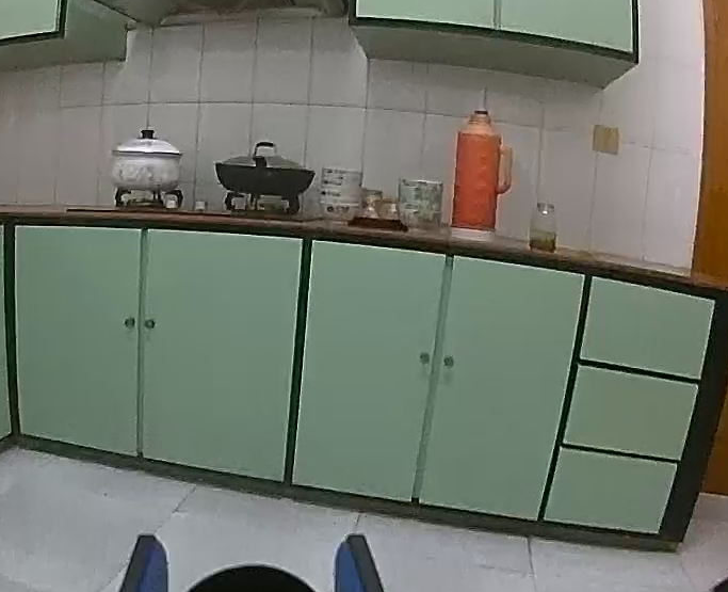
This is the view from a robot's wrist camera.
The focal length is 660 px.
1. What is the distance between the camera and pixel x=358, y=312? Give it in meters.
around 1.709m
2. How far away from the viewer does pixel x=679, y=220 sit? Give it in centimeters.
around 208.7cm
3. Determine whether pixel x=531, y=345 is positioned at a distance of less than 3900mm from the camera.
yes
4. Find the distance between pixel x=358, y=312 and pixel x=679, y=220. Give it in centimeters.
around 122.1cm
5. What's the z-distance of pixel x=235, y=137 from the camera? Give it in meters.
around 2.238m
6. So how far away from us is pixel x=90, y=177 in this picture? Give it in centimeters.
around 232.4cm
